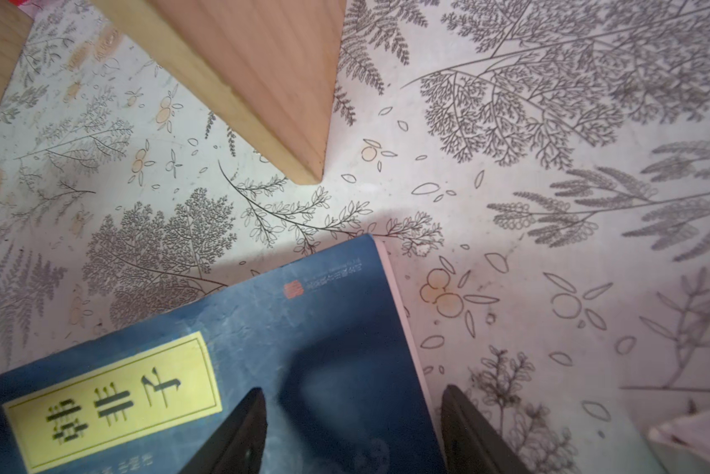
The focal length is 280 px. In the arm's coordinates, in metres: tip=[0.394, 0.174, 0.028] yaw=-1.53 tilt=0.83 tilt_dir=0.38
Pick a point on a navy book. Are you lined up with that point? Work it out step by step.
Navy book: pixel (92, 424)
Spot straight below the gripper: (350, 405)
Error right in the picture ≈ -0.104 m
Error up in the picture ≈ -0.010 m
Picture right, in the arm's axes = (cos(yaw), sin(yaw)) = (cos(-1.53), sin(-1.53)) = (0.041, -0.999)
Picture up, in the arm's axes = (-sin(yaw), cos(yaw)) = (0.999, 0.041)
Move = error right × picture right + error up × picture up = -0.104 × (0.041, -0.999) + (-0.010) × (0.999, 0.041) = (-0.014, 0.103) m
Target = tip + move = (0.394, 0.174) + (-0.014, 0.103) = (0.380, 0.277) m
Distance to move = √((-0.014)² + 0.103²) = 0.104 m
Lined up (within 0.02 m)? 0.104 ≥ 0.02, so no
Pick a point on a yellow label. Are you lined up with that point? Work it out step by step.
Yellow label: pixel (155, 391)
Spot straight below the gripper: (350, 405)
Error right in the picture ≈ -0.075 m
Error up in the picture ≈ 0.002 m
Picture right, in the arm's axes = (cos(yaw), sin(yaw)) = (cos(-1.53), sin(-1.53)) = (0.041, -0.999)
Picture up, in the arm's axes = (-sin(yaw), cos(yaw)) = (0.999, 0.041)
Move = error right × picture right + error up × picture up = -0.075 × (0.041, -0.999) + 0.002 × (0.999, 0.041) = (-0.001, 0.075) m
Target = tip + move = (0.394, 0.174) + (-0.001, 0.075) = (0.393, 0.249) m
Distance to move = √((-0.001)² + 0.075²) = 0.075 m
Lined up (within 0.02 m)? 0.075 ≥ 0.02, so no
